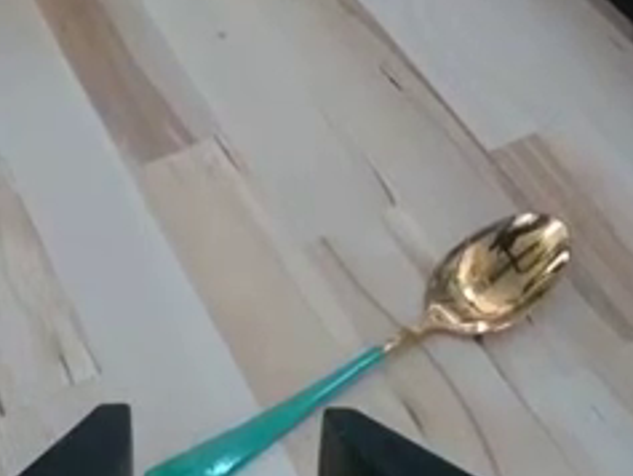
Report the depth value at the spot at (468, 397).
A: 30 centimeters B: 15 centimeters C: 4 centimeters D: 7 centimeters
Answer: A
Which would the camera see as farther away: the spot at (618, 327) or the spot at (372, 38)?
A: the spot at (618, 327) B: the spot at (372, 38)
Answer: B
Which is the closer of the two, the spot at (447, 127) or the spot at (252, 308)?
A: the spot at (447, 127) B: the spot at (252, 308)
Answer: B
